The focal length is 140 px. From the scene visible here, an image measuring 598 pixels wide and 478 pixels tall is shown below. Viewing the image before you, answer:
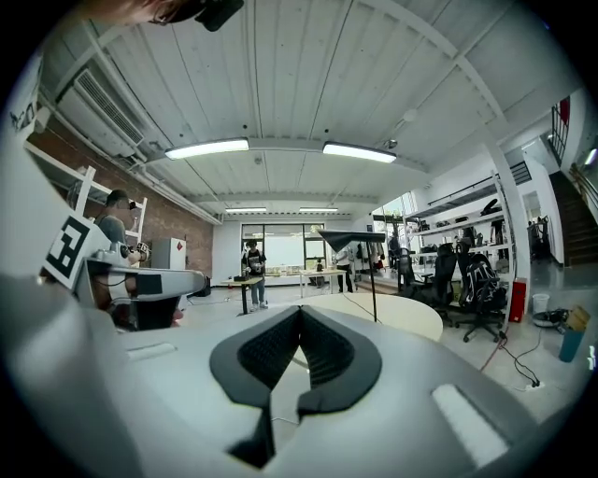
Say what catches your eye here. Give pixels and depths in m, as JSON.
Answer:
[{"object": "table", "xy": [401, 316], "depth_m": 0.577}]

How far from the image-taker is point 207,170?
208.1 cm

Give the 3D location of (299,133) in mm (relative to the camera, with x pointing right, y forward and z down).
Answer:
(-24, 1547, -1326)

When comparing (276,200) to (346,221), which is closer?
(276,200)

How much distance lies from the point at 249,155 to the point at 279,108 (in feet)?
2.975

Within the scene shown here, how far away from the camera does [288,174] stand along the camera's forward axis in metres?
2.462

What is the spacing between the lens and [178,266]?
6.656 feet

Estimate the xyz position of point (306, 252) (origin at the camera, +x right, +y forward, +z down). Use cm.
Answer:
(14.0, 422.0, 42.4)

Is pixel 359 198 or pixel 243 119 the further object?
pixel 359 198

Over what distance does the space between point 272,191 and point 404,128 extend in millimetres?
2717

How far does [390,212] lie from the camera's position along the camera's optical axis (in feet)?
15.317

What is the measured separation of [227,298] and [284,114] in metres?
3.697

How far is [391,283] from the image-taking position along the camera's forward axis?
315.7 cm

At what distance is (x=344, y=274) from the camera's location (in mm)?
2738

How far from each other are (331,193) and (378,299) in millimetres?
2894

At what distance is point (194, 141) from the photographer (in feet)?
4.579

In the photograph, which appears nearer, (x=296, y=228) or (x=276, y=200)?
(x=276, y=200)

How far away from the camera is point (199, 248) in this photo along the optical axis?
3528mm
